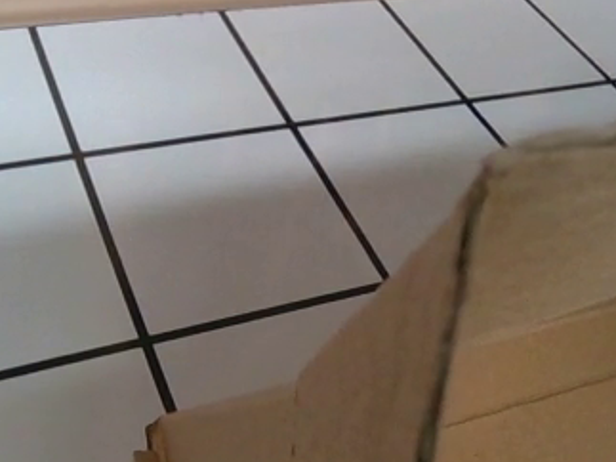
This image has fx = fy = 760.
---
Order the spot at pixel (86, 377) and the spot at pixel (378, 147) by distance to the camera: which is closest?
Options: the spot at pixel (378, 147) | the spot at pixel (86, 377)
the spot at pixel (86, 377)
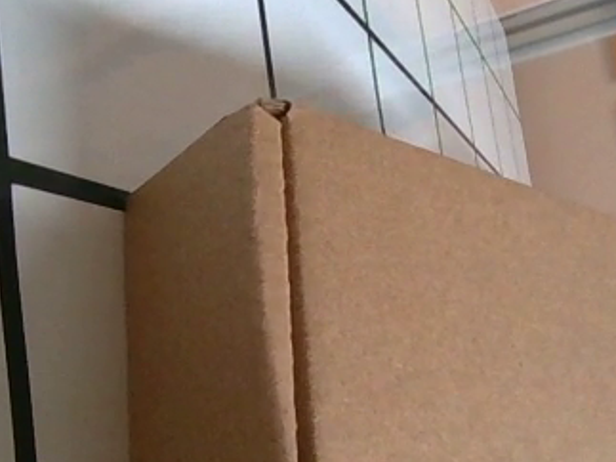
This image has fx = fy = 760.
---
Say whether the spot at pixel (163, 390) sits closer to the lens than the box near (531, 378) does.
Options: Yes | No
Yes
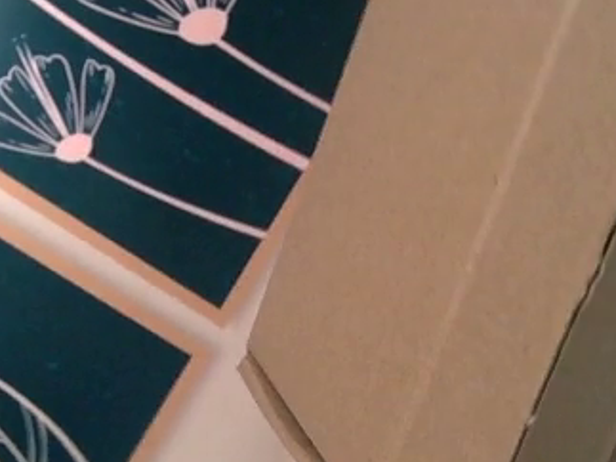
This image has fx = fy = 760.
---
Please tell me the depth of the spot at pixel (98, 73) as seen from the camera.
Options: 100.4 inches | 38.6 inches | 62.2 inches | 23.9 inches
23.9 inches
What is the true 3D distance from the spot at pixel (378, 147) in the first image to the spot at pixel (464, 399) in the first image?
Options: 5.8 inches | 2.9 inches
5.8 inches
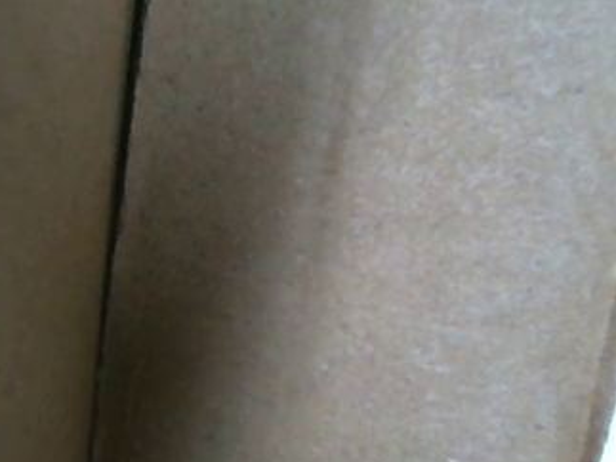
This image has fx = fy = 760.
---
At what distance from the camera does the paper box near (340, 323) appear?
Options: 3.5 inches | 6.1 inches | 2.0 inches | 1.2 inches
2.0 inches
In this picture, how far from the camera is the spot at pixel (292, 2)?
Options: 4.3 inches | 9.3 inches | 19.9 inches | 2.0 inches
2.0 inches
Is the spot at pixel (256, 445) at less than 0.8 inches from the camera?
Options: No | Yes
No
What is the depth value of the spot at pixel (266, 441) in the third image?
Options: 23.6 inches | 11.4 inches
23.6 inches
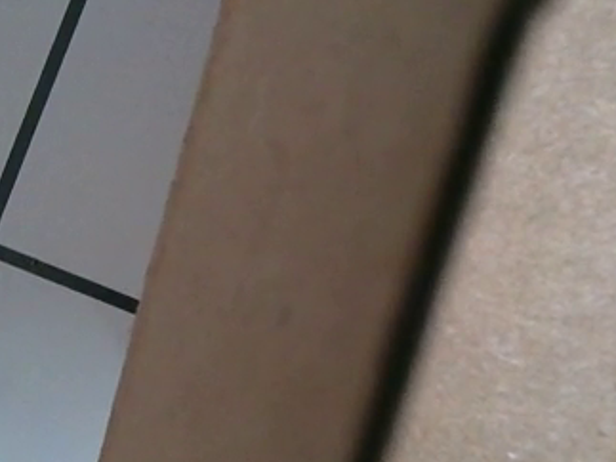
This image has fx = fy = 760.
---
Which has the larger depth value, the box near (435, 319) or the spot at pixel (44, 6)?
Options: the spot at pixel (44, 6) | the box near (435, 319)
the spot at pixel (44, 6)
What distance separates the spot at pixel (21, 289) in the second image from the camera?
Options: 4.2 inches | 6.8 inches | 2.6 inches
4.2 inches
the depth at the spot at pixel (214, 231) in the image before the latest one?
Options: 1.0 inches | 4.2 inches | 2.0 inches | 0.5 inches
2.0 inches
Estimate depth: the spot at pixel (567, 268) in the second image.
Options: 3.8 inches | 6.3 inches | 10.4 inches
6.3 inches
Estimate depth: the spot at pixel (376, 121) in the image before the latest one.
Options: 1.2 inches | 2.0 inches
2.0 inches
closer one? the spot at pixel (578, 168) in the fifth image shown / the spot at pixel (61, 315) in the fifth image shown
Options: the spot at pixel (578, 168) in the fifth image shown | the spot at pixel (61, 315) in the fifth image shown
the spot at pixel (578, 168) in the fifth image shown
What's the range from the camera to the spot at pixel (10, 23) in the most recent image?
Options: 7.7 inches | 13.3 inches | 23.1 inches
7.7 inches
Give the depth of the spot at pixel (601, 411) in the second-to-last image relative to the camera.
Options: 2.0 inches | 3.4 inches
2.0 inches
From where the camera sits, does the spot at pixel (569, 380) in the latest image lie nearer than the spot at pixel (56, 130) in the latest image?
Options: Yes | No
Yes
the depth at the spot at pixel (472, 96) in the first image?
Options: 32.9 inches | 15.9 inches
15.9 inches
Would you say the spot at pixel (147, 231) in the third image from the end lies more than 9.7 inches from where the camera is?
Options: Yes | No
Yes
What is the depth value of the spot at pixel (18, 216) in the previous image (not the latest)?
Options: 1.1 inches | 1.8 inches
1.8 inches
